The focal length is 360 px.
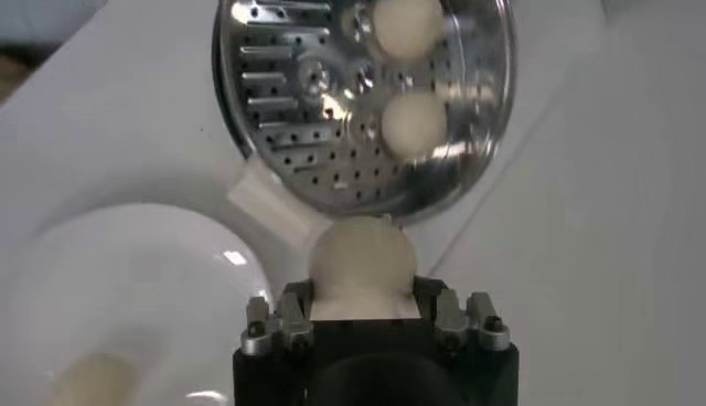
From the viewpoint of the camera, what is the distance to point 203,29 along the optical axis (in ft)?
1.486

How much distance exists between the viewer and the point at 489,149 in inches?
14.88

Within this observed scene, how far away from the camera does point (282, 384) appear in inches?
5.18

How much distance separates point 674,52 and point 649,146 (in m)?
0.222

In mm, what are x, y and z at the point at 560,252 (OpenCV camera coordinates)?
(430, 89, 756)

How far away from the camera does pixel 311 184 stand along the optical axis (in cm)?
38.4

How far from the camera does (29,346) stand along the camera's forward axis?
1.376 feet

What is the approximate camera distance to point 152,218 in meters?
0.443

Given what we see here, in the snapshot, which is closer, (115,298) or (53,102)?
(53,102)

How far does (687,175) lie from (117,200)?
1.093 meters

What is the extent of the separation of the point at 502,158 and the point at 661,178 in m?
0.382

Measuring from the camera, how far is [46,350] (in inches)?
16.84

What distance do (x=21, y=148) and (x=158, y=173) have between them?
134mm

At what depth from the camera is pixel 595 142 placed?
0.769 meters

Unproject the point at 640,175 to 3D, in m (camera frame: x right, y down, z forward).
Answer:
(0.601, -0.071, 0.758)

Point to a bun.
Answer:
[363,262]

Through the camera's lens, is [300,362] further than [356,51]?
No

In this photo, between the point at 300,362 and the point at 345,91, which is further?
the point at 345,91
